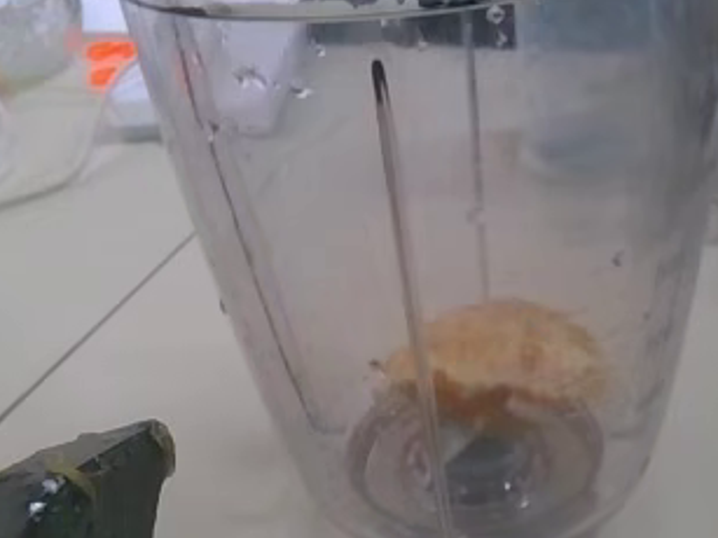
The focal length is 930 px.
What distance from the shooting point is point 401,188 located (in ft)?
0.540

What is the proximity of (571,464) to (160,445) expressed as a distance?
0.144 m

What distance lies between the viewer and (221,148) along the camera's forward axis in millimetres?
182

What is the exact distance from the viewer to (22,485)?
0.074 meters

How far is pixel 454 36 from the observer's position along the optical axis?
14.8 centimetres

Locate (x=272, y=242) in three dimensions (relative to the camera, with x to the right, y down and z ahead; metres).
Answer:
(-0.017, -0.005, 0.189)

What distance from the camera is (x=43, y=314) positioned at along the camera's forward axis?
0.407 m

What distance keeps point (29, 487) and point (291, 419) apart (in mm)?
155

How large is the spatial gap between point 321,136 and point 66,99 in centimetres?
54.2

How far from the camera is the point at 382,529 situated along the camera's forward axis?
233 millimetres

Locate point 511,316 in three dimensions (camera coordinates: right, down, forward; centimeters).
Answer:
(3.1, 1.0, 18.6)

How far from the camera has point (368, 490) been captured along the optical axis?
0.227 meters

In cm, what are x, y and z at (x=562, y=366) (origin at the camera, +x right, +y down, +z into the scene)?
(4.4, 2.1, 19.9)

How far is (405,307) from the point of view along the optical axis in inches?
7.24

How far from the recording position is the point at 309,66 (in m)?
0.158
